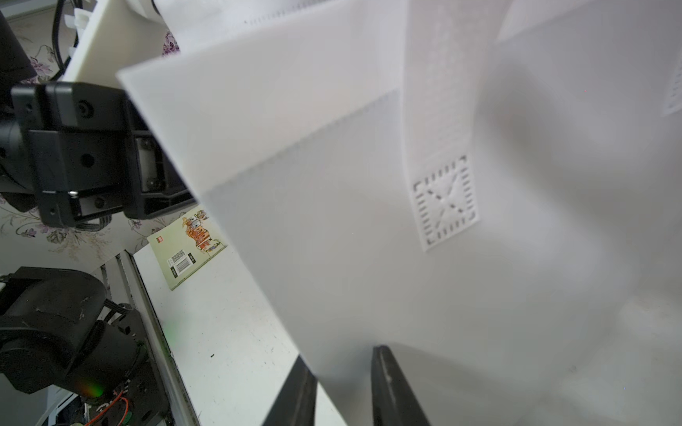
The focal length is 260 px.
The picture puts the surface at (626, 338) at a depth of 21 cm.
Between the surface at (506, 103) and the surface at (216, 347), the more distant from the lens is the surface at (216, 347).
From where the picture was taken, the surface at (521, 146) is about 9 cm away.
